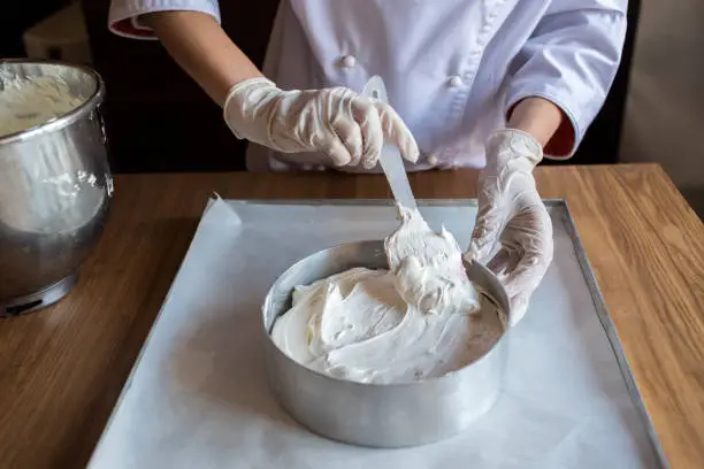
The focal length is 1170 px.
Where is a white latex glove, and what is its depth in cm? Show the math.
Position in the image: (513, 217)
Edges: (506, 130), (518, 321)
Size in the image = sqrt((518 - 506)^2 + (321 - 130)^2) = 191 px
Real size: about 19.0 cm
Distance from the camera = focal length * real size / size in the image = 1170 * 19.0 / 191 = 116.4 cm
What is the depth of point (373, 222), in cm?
125.8
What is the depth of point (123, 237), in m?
1.256
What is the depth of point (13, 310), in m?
1.126
